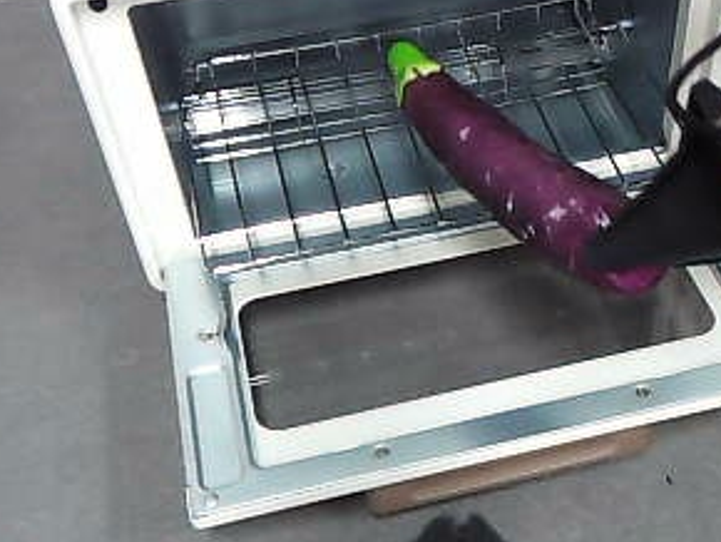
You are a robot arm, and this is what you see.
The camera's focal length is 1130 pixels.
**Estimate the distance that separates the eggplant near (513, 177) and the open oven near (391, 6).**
approx. 240 millimetres

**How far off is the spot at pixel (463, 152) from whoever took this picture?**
approx. 532 millimetres

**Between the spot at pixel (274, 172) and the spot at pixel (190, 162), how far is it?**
approx. 46 millimetres

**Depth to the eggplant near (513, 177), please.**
approx. 505 millimetres

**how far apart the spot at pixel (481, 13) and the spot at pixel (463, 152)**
approx. 211 millimetres

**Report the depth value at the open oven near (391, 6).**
approx. 706 millimetres

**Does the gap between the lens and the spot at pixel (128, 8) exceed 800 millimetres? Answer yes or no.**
no

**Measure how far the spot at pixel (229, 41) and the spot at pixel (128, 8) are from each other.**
approx. 228 millimetres

